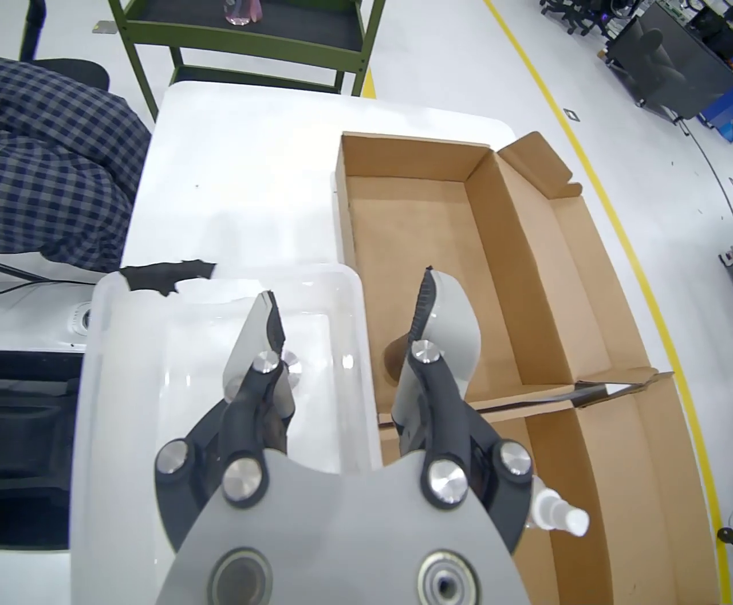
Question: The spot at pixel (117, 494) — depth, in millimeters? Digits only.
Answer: 189

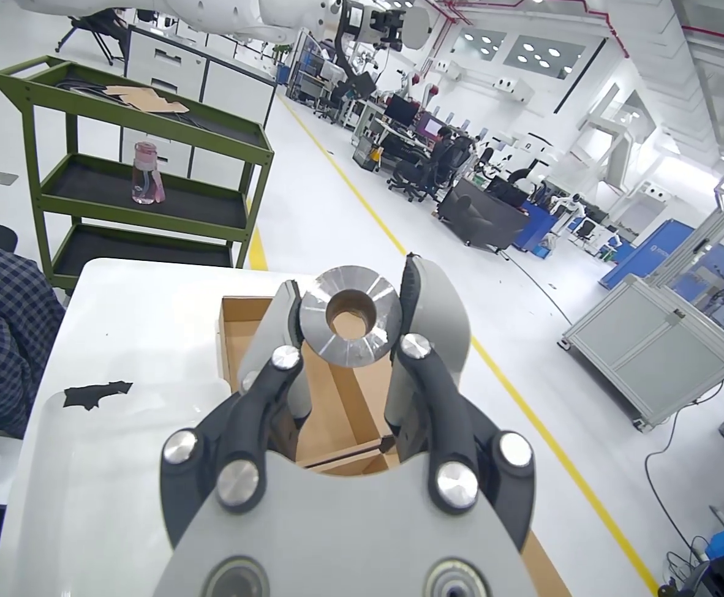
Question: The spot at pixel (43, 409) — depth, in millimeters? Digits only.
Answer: 298

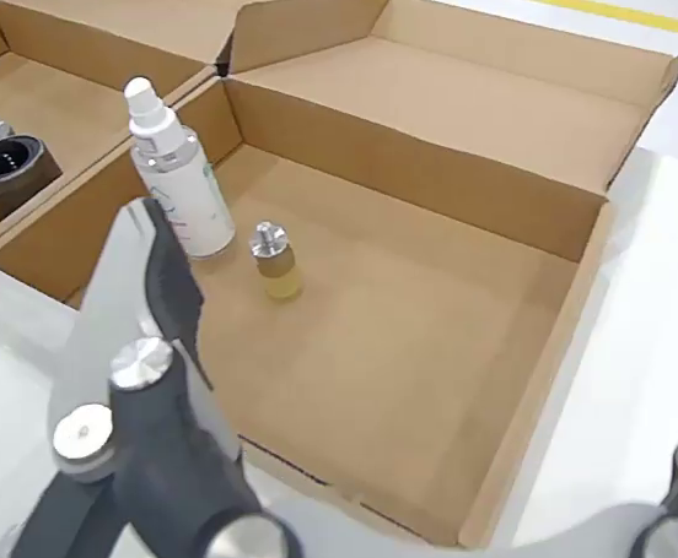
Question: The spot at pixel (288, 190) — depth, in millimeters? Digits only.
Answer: 485

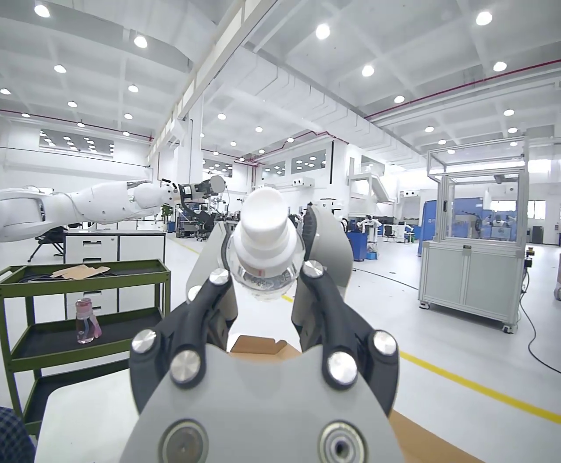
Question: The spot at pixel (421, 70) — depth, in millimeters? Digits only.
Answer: 2982

